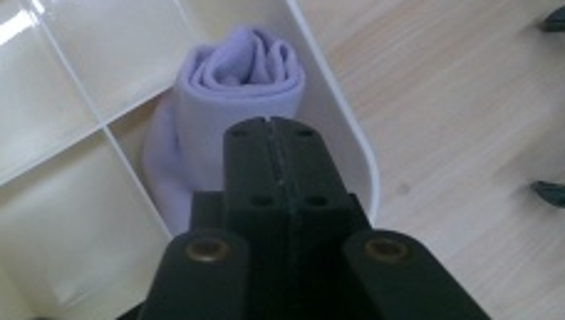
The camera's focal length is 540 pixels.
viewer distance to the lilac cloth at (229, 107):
13.4 cm.
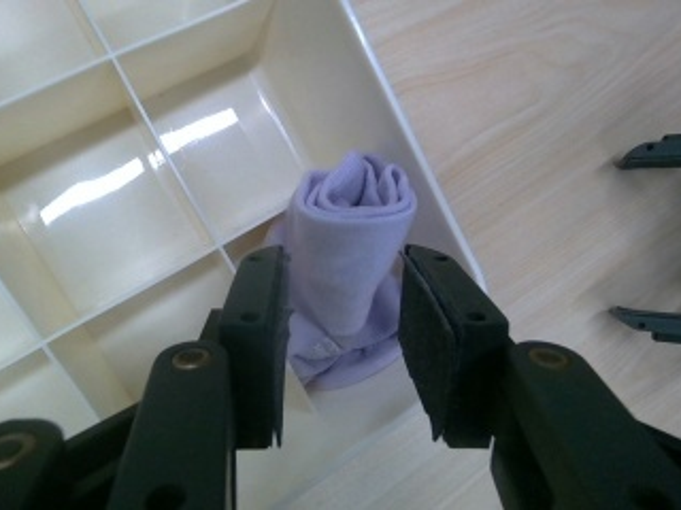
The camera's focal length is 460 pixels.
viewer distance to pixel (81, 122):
16.2 cm.
